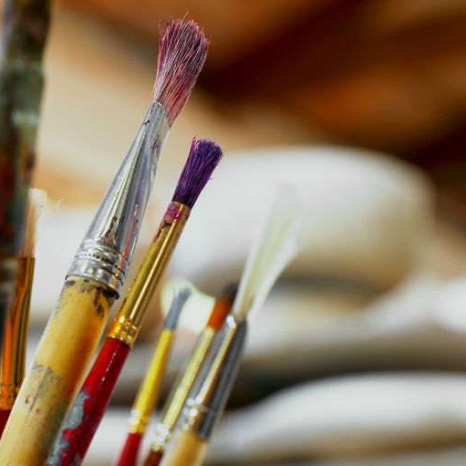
how long is the brush tip at (x=179, y=65)
(Unit: centimetres) Just the number.
2.3
Can you estimate how long the paint brush bristle at (x=269, y=253) is (centimetres)? Just the number.
3.3
Teleop here, how wide is the brush tip at (x=179, y=65) so I can set the jaws (centimetres)? Just the number.
1.0
Depth to the paint brush bristle at (x=269, y=253), please. (Unit: centimetres) Just the number.
40.1
Could you tell me the width of the paint brush bristle at (x=269, y=253) (centimetres)? Just the number.
1.0
Tell me how far it is between the paint brush bristle at (x=269, y=253) and the brass ferrule at (x=123, y=208). (Unit: centimetres) Just the number.
6.1
